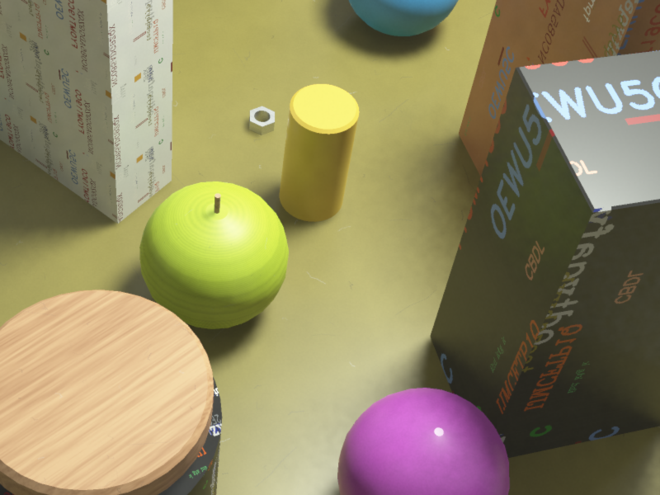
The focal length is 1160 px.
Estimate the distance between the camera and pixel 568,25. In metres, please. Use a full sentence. In camera coordinates, pixel 568,25 has a depth of 0.487 m.
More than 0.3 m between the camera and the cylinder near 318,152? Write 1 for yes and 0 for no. 1
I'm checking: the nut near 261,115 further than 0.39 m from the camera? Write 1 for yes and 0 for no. 1
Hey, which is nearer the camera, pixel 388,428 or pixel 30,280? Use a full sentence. For pixel 388,428 versus pixel 30,280, closer to the camera is pixel 388,428.
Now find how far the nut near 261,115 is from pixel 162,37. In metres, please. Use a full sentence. The 3D distance between pixel 162,37 and the nut near 261,115 comes to 0.118 m.
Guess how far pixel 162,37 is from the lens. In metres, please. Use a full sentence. Judging by eye, pixel 162,37 is 0.495 m from the camera.
